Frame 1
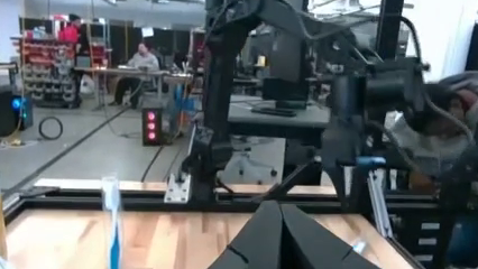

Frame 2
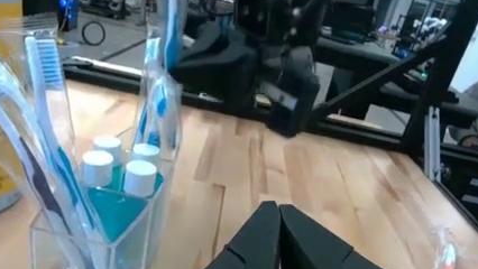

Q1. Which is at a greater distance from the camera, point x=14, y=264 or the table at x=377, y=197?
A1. The table at x=377, y=197

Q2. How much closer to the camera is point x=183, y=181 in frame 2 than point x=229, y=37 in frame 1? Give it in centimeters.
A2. 19.0 cm

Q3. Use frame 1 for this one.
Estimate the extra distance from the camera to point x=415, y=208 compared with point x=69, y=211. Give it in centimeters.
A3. 11.4 cm

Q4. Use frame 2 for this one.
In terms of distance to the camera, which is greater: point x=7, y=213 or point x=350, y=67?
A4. Point x=350, y=67

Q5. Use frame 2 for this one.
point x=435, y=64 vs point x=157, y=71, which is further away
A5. Point x=435, y=64

